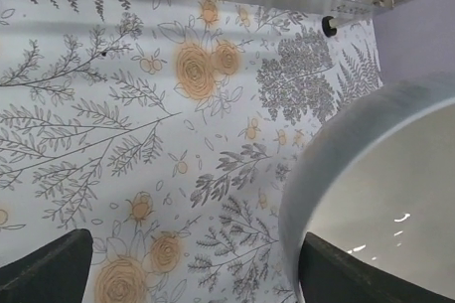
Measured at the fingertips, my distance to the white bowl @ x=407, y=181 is 9 cm.
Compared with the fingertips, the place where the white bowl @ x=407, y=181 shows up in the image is higher.
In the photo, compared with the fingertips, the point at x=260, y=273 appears lower.
